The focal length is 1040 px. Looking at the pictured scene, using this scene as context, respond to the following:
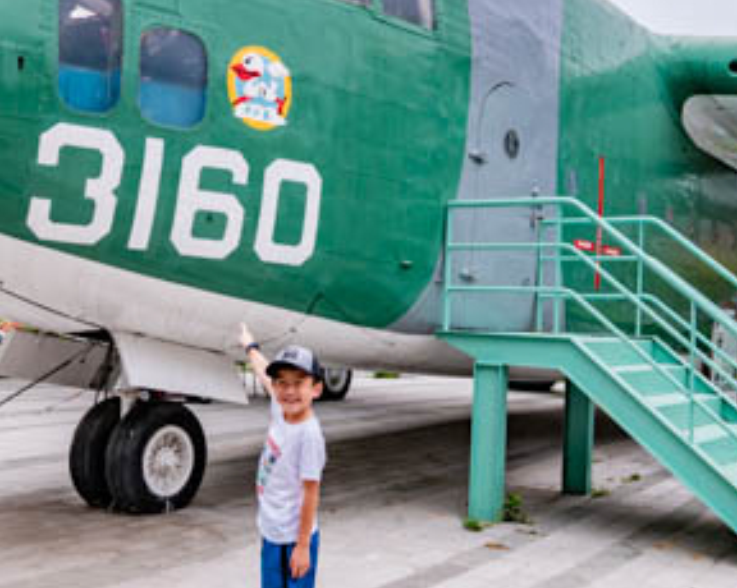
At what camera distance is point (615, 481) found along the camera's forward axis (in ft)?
34.6

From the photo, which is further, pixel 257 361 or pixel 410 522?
pixel 410 522

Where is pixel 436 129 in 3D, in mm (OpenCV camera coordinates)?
(525, -1293, 8014)

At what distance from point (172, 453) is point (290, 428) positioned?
3975mm

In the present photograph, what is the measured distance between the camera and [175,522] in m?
7.65

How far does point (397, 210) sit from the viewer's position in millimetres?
7730

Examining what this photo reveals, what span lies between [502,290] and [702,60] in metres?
5.17

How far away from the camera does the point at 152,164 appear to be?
20.5 feet

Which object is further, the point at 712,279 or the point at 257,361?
the point at 712,279

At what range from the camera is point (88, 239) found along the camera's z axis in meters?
6.17

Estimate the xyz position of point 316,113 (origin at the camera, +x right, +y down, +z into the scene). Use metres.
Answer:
(-0.37, -1.25, 7.09)

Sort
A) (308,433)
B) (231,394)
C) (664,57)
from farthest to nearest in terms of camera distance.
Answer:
(664,57)
(231,394)
(308,433)

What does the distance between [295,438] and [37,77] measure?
2987 mm

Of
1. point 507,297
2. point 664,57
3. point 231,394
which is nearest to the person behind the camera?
point 231,394

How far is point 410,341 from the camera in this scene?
27.1 ft

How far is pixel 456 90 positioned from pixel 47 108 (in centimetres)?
347

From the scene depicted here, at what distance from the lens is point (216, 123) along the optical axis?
6.52 meters

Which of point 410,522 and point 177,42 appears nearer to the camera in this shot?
point 177,42

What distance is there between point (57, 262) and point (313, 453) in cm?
280

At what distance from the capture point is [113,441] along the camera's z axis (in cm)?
781

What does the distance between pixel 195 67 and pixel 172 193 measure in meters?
0.81

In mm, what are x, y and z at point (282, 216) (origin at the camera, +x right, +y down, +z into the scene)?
(-578, -530, 6925)

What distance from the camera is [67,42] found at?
19.6 feet
